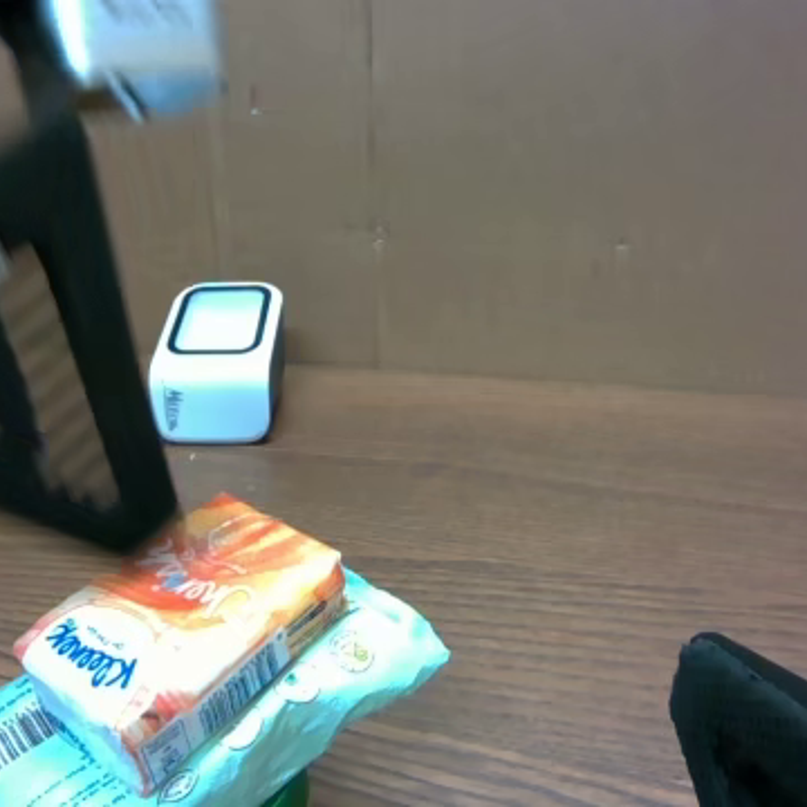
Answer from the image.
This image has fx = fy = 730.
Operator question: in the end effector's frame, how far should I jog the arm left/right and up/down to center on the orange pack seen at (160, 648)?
4.1 centimetres left, 5.6 centimetres down.
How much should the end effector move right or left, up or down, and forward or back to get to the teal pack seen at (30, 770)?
7.4 centimetres left, 8.5 centimetres down, 5.1 centimetres forward.
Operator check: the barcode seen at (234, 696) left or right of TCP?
Left.
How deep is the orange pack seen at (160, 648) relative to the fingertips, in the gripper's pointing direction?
6.2 centimetres.
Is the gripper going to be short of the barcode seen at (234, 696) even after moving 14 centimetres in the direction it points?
No.
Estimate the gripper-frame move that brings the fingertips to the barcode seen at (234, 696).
2.3 centimetres left, 6.7 centimetres down, 5.8 centimetres forward.
